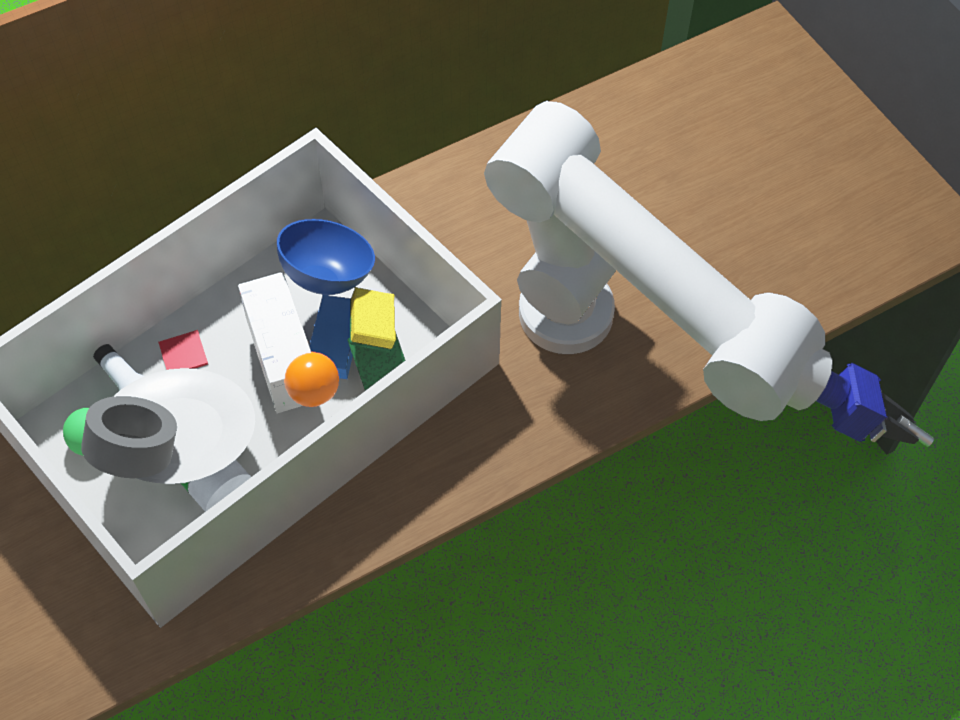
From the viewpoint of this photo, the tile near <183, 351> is 2.00 m away.
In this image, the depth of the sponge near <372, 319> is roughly 1.89 m.
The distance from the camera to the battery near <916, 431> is 1.74 m.
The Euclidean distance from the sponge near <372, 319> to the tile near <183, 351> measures 0.31 m.
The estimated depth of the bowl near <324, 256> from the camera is 1.98 m.
